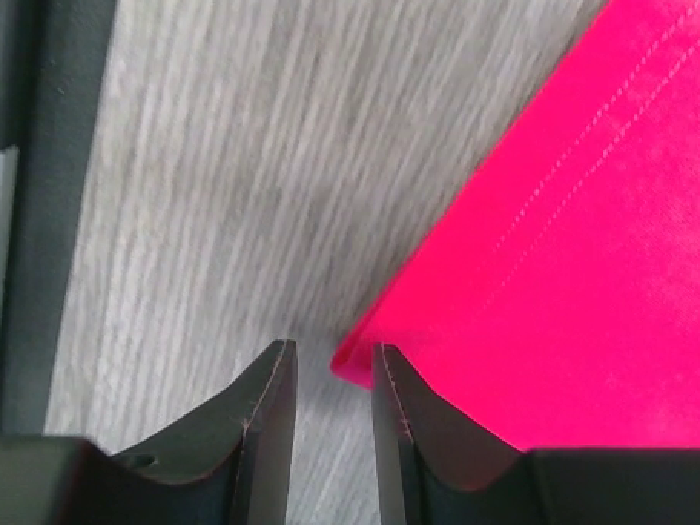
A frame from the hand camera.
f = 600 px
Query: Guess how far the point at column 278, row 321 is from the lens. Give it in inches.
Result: It's roughly 6.0 in from the lens.
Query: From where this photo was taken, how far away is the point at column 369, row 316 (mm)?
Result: That's 153 mm.
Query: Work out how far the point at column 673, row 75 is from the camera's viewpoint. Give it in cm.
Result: Estimated at 13.3 cm.
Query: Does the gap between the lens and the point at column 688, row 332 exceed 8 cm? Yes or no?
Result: Yes.
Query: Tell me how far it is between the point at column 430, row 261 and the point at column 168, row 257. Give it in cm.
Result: 6.3 cm or so.
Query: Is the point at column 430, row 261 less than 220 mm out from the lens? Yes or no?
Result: Yes.
